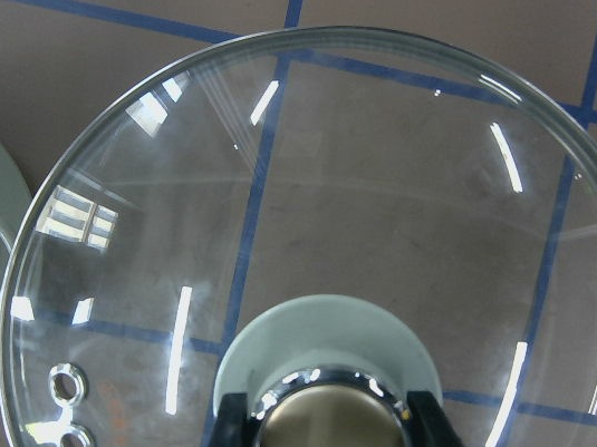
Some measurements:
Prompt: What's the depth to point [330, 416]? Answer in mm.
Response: Approximately 133 mm.

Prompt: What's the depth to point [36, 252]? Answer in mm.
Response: Approximately 191 mm.

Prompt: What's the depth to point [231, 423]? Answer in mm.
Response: Approximately 135 mm.

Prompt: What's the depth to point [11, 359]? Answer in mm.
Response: Approximately 190 mm.

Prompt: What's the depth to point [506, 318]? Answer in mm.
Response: Approximately 405 mm.

